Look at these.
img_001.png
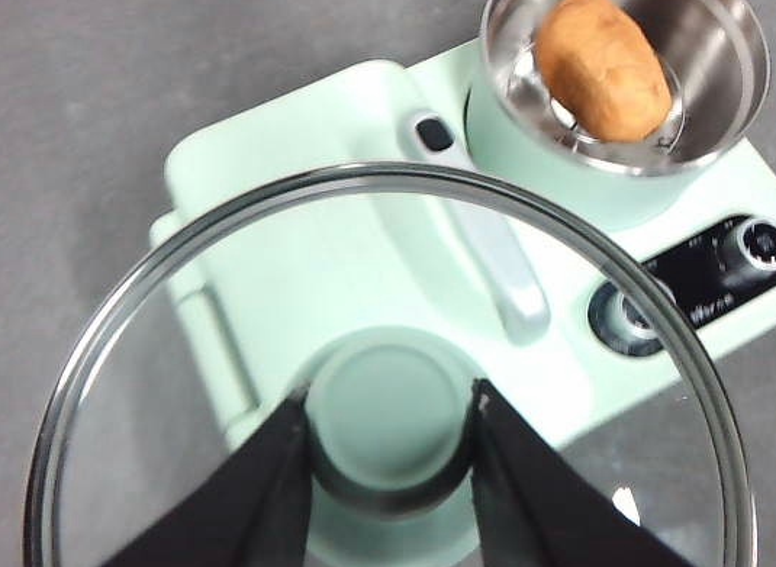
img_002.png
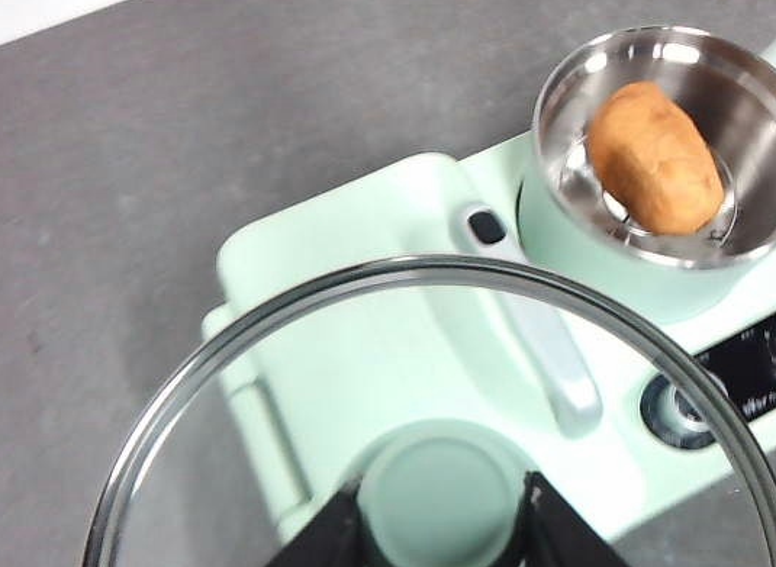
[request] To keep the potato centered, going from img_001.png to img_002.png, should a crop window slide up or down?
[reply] Down
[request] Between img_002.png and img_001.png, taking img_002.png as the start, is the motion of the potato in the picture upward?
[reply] Yes
